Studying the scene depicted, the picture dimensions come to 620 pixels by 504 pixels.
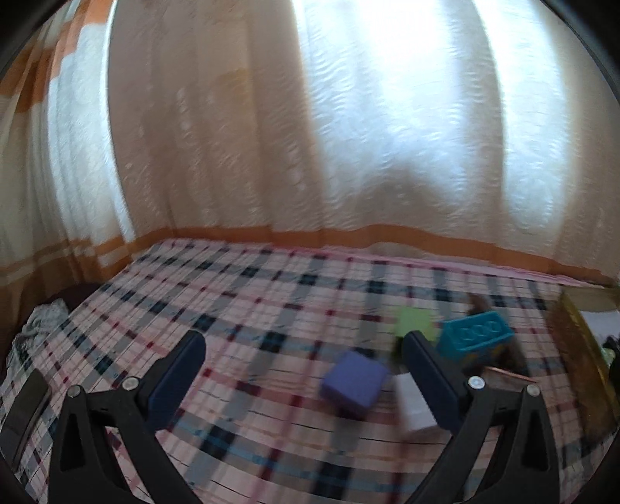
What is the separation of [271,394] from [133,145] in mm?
484

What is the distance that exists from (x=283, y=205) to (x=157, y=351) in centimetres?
26.0

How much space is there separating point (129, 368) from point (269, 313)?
0.165 m

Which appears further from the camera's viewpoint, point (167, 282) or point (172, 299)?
point (167, 282)

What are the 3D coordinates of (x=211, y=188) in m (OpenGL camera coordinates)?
(-0.155, 0.130, -0.365)

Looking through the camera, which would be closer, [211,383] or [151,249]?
[211,383]

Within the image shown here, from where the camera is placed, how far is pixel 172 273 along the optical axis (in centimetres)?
33.3

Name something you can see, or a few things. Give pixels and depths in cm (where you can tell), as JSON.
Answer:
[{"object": "green cube", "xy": [412, 319], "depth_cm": 18.0}, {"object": "dark phone", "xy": [23, 411]}, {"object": "purple cube", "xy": [355, 383], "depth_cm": 14.6}, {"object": "white block", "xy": [414, 403], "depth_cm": 12.5}, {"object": "blue toy brick", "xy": [476, 335], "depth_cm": 14.3}]

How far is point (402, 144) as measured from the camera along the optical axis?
0.278 metres

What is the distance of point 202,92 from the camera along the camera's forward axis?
27.3 cm

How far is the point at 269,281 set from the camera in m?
0.301

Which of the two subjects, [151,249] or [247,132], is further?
[151,249]

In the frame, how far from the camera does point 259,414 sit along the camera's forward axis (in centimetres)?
14.7

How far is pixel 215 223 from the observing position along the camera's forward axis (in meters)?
0.407

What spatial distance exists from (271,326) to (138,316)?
17.8 cm

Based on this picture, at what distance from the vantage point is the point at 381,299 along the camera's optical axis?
0.254 m

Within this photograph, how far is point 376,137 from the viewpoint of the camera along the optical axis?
10.79 inches

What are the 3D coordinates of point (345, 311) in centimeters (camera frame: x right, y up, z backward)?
(4.4, -4.9, -24.1)
